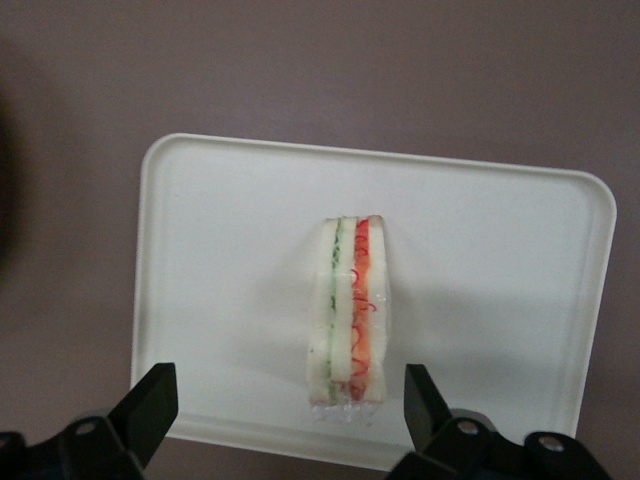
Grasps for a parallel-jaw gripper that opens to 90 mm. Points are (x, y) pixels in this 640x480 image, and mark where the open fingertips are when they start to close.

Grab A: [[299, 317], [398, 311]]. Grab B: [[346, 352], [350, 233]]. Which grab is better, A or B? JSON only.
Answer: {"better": "A", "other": "finger_hits_object"}

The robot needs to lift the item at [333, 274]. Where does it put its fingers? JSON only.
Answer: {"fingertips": [[299, 304], [399, 309]]}

